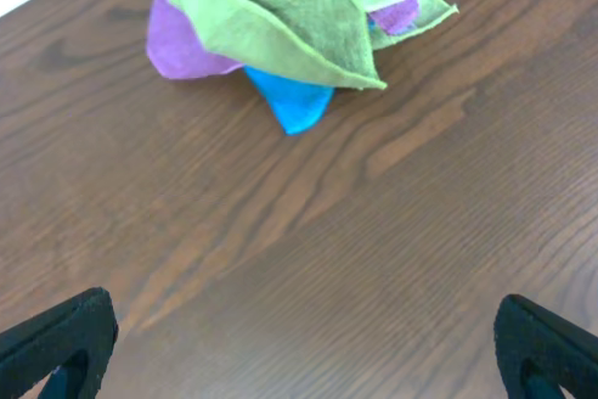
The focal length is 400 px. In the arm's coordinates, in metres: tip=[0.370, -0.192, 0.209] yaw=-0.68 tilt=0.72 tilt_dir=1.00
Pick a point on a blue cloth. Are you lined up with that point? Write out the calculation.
Blue cloth: pixel (298, 100)
Spot straight below the gripper: (329, 303)
Gap right in the picture ≈ -0.023 m
Gap up in the picture ≈ 0.164 m
Picture right, in the arm's axes = (cos(yaw), sin(yaw)) = (cos(-0.68), sin(-0.68)) = (0.778, -0.629)
Picture up, in the arm's axes = (-sin(yaw), cos(yaw)) = (0.629, 0.778)
Move = gap right × picture right + gap up × picture up = -0.023 × (0.778, -0.629) + 0.164 × (0.629, 0.778) = (0.085, 0.142) m
Goal = tip + move = (0.370, -0.192) + (0.085, 0.142) = (0.455, -0.050) m
Distance to move = √(0.085² + 0.142²) = 0.165 m
Lined up (within 0.02 m)? 0.165 ≥ 0.02, so no
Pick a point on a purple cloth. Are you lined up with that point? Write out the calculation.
Purple cloth: pixel (395, 16)
Spot straight below the gripper: (329, 303)
Gap right in the picture ≈ 0.054 m
Gap up in the picture ≈ 0.207 m
Picture right, in the arm's axes = (cos(yaw), sin(yaw)) = (cos(-0.68), sin(-0.68)) = (0.778, -0.629)
Picture up, in the arm's axes = (-sin(yaw), cos(yaw)) = (0.629, 0.778)
Move = gap right × picture right + gap up × picture up = 0.054 × (0.778, -0.629) + 0.207 × (0.629, 0.778) = (0.172, 0.127) m
Goal = tip + move = (0.370, -0.192) + (0.172, 0.127) = (0.542, -0.065) m
Distance to move = √(0.172² + 0.127²) = 0.214 m
Lined up (within 0.02 m)? 0.214 ≥ 0.02, so no
